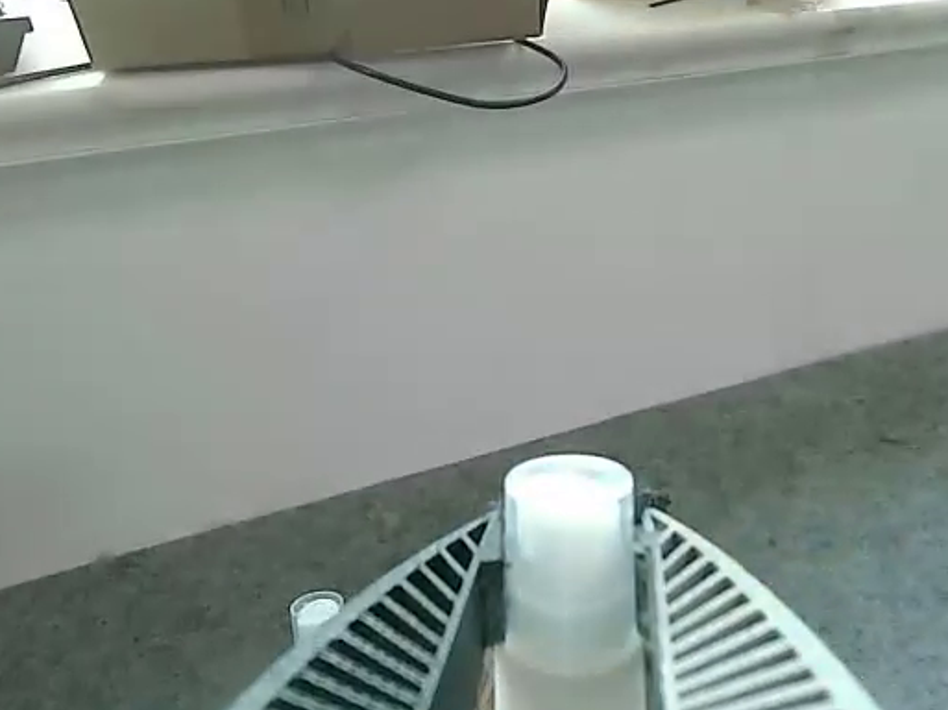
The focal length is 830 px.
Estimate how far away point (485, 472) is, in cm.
55.0
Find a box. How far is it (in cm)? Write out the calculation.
Position in the image: (139, 15)
Edge pixels: (76, 19), (542, 19)
Apparent size = 542 - 76 = 466 px
True size ≈ 18.0 cm
Depth = focal length * true size / apparent size = 830 * 18.0 / 466 = 32.1 cm
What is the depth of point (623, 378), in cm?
57.5
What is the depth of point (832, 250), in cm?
58.4
